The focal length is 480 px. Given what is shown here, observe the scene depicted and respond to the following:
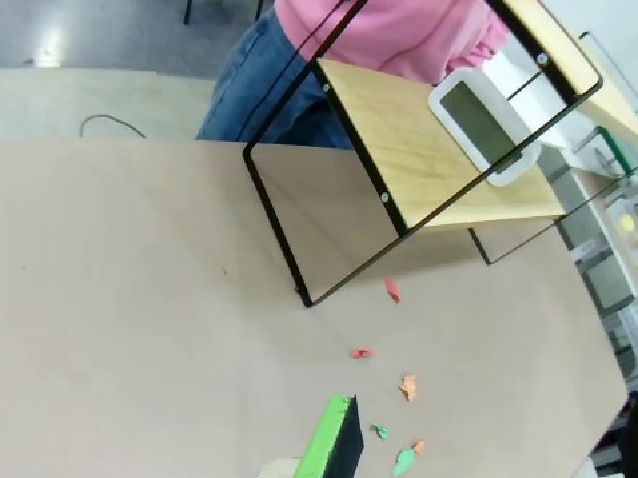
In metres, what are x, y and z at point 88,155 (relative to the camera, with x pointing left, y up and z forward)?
(0.250, 0.096, 0.483)

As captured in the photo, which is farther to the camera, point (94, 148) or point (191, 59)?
point (191, 59)

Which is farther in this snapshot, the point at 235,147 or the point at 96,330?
the point at 235,147

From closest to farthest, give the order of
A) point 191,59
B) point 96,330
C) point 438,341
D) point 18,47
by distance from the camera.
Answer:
point 96,330, point 438,341, point 18,47, point 191,59

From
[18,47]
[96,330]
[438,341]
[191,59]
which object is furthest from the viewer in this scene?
[191,59]

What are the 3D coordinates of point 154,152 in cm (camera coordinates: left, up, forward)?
(19.3, 10.5, 54.1)

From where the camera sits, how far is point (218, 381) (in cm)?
42.6

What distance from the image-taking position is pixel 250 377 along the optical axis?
0.449 metres

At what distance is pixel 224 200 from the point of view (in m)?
0.563

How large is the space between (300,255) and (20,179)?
0.314 m

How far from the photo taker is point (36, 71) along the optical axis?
1.223 m

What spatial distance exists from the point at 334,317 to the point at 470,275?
0.890 ft

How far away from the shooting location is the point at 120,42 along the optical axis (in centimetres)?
151.3

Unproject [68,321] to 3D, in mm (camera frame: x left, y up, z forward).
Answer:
(219, -69, 378)

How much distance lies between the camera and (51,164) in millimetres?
444

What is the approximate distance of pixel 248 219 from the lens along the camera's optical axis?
0.571m

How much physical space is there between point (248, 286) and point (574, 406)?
586mm

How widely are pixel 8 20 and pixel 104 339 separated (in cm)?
144.1

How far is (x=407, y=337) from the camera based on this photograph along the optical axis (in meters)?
0.569

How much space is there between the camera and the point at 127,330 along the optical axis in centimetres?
41.2

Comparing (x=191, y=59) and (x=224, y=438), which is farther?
(x=191, y=59)

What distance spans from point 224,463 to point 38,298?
222mm

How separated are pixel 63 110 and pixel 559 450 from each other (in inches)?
56.44
